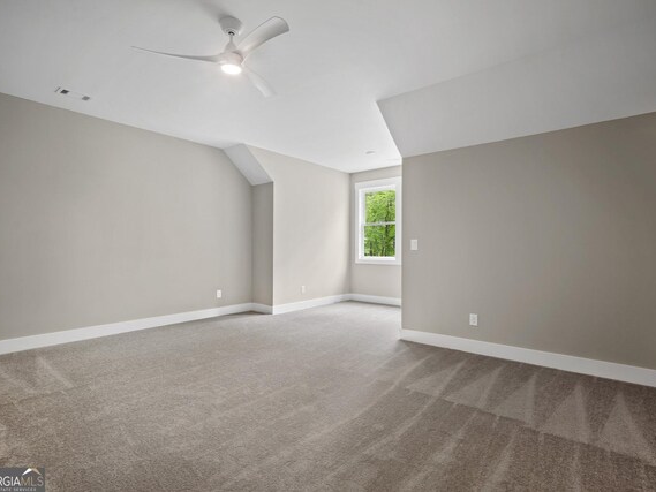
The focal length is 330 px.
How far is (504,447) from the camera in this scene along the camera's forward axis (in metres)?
1.93

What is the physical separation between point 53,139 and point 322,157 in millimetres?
3813

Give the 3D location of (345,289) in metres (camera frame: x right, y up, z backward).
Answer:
(0.40, -0.98, -7.33)

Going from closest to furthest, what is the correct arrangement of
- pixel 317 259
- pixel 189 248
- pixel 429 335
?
pixel 429 335 < pixel 189 248 < pixel 317 259

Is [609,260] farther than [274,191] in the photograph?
No

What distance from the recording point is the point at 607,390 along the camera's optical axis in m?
2.69

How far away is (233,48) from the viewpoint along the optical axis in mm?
2621

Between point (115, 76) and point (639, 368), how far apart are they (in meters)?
5.60

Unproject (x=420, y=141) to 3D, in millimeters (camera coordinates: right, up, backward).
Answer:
(1132, 1278, -3983)

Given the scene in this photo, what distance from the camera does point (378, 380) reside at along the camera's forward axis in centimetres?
294

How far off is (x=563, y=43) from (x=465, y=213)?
71.1 inches

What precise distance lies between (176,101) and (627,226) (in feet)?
15.8

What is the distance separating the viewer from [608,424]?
7.09ft

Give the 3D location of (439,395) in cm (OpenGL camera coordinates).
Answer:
(91, -121, -263)

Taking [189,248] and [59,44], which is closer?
[59,44]

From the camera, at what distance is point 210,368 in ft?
10.9

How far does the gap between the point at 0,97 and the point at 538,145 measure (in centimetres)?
580

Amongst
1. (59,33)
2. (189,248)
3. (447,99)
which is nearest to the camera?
(59,33)

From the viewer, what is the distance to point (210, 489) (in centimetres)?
163

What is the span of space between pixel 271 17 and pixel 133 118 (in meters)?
2.97

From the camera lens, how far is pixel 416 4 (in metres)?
2.21

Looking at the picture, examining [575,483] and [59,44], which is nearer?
[575,483]

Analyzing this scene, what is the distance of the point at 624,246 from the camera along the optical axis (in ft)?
9.55
